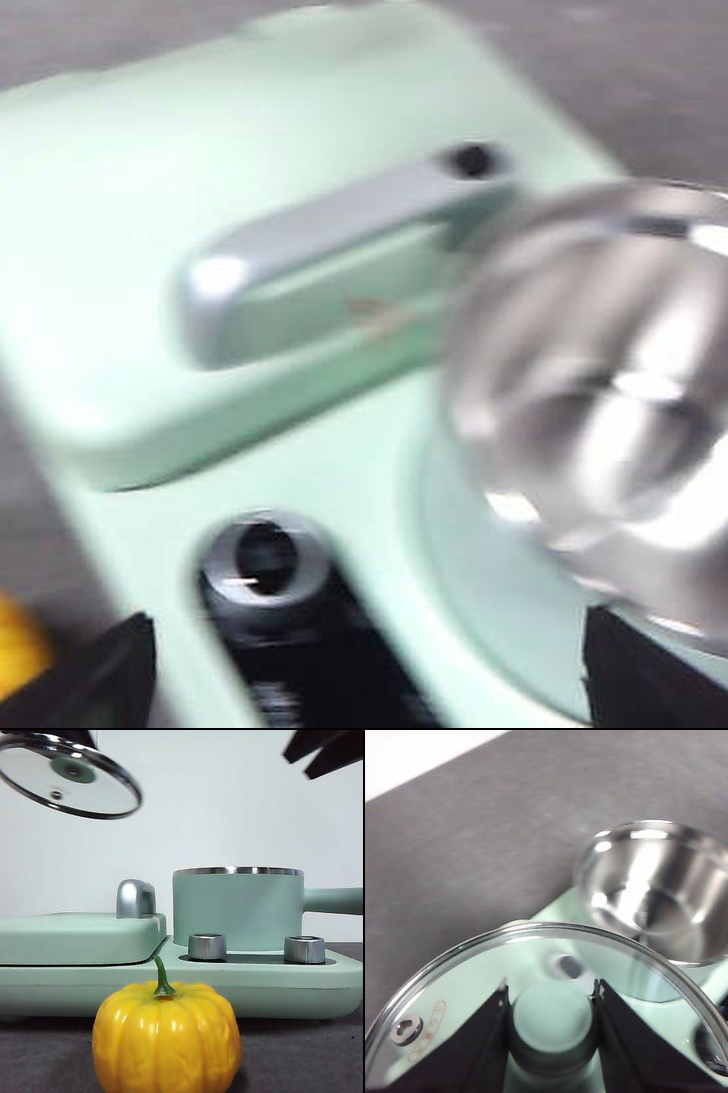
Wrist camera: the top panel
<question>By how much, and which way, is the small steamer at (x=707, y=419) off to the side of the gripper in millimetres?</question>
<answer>right by 110 millimetres</answer>
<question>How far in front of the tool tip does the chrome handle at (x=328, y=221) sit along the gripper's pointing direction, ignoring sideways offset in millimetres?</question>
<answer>roughly 188 millimetres</answer>
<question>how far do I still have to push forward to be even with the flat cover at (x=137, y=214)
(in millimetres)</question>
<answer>roughly 231 millimetres</answer>
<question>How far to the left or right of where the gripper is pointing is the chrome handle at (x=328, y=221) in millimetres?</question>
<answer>left by 14 millimetres</answer>
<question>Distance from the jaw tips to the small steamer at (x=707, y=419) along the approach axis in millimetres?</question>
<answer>roughly 168 millimetres</answer>
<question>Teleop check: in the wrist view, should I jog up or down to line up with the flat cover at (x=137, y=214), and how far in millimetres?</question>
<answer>up by 27 millimetres</answer>
